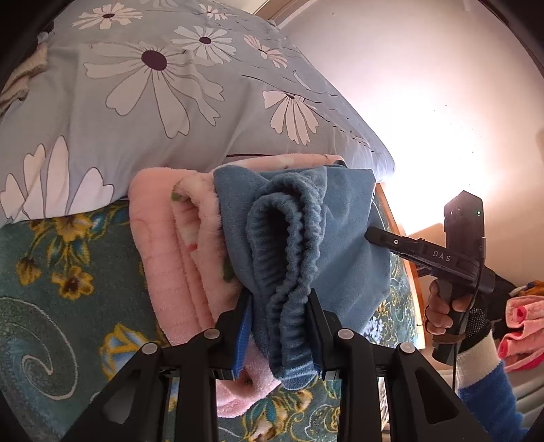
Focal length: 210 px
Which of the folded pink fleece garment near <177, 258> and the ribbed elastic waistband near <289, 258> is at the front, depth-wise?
The ribbed elastic waistband.
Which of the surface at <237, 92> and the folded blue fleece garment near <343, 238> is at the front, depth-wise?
The folded blue fleece garment near <343, 238>.
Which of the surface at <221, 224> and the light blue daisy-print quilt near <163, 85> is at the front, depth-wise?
The surface at <221, 224>.
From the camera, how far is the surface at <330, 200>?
16.2 cm.
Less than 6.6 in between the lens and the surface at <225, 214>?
Yes.
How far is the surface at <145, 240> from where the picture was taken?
12.8 cm.
